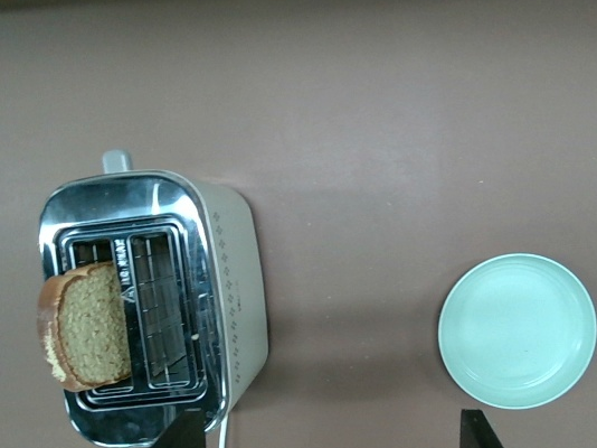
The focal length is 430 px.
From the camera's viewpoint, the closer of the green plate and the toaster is the toaster.
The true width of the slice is 74 mm.
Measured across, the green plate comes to 201 mm.
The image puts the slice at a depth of 366 mm.
